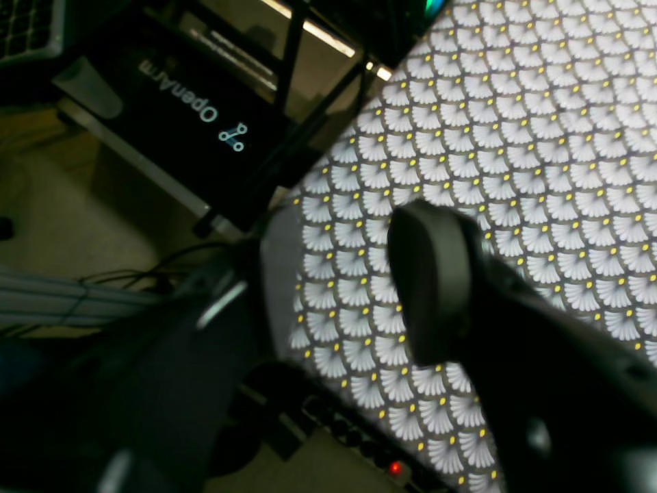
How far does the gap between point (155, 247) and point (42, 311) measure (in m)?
0.69

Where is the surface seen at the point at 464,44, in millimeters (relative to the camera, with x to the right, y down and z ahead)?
(141, -208, 374)

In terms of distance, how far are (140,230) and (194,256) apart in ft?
0.63

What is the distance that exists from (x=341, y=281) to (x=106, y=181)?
118.3cm

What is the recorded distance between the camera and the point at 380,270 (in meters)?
0.33

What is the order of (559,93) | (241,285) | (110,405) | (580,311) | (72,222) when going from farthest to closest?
1. (72,222)
2. (559,93)
3. (580,311)
4. (241,285)
5. (110,405)

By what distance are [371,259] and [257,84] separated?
694 millimetres

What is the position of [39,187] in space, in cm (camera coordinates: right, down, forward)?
(-92.2, -18.7, 125.5)

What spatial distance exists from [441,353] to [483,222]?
0.27 m

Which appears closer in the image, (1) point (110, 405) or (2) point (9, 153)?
(1) point (110, 405)

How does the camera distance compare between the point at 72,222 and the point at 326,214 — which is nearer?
the point at 326,214

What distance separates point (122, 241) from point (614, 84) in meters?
1.24

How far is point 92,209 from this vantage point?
1.22 metres

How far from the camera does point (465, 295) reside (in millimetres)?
83

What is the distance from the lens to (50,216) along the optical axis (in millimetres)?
1222

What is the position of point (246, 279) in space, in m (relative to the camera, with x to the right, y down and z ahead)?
(-0.019, 0.008, 0.090)

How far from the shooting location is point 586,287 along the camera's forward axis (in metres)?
0.31

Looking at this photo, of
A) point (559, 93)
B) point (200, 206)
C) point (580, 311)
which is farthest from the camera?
point (200, 206)

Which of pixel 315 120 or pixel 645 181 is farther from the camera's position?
pixel 315 120

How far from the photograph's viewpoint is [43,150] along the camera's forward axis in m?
1.29

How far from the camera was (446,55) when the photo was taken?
1.224ft

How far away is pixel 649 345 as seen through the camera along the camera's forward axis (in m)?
0.29

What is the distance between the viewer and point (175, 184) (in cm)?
82.4
